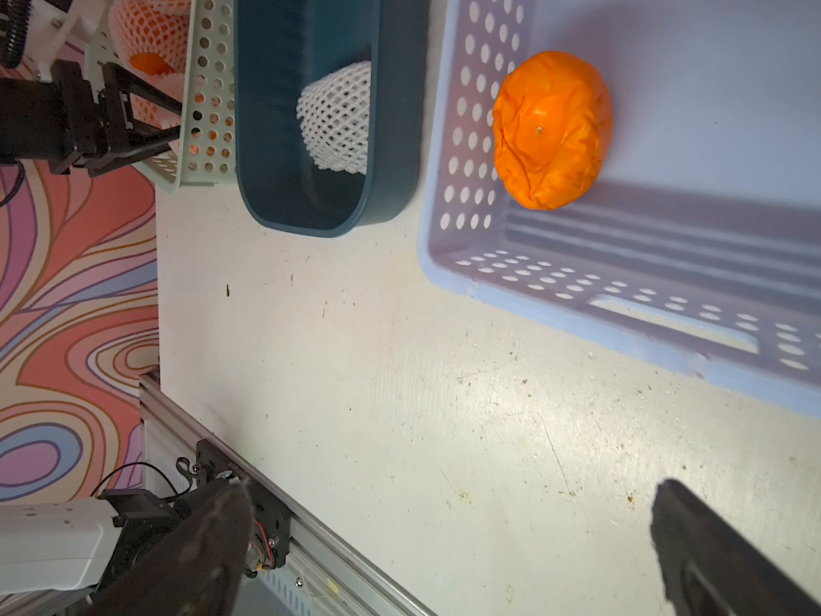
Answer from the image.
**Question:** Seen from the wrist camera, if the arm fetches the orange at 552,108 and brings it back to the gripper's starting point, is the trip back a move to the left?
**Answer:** yes

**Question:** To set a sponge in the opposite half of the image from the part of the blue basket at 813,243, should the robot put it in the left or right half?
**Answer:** left

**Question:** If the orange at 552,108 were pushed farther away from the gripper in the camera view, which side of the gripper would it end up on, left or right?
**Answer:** right

